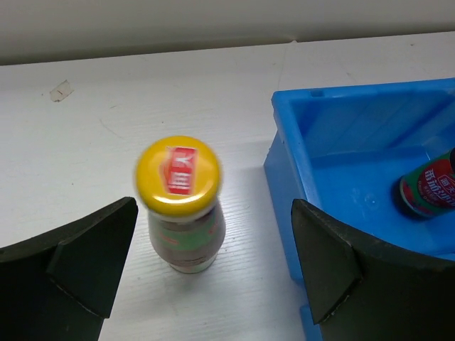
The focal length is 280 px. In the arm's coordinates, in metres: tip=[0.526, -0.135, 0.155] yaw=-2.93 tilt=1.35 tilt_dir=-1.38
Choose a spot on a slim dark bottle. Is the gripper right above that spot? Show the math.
Slim dark bottle: at (424, 192)
Where the gripper would land: (212, 204)
Offset right in the image: about 0.210 m
Offset up in the image: about 0.054 m
Image right, in the arm's axes = (cos(yaw), sin(yaw)) = (cos(-2.93), sin(-2.93)) = (-0.978, -0.210)
Image up, in the arm's axes = (-sin(yaw), cos(yaw)) = (0.210, -0.978)
Move = offset right * image right + offset up * image up = 0.210 * (-0.978, -0.210) + 0.054 * (0.210, -0.978) = (-0.194, -0.097) m
Goal = tip + move = (0.526, -0.135) + (-0.194, -0.097) = (0.332, -0.232) m
Distance to move = sqrt((-0.194)^2 + (-0.097)^2) = 0.217 m
Lined up (within 0.02 m)? 0.217 >= 0.02, so no
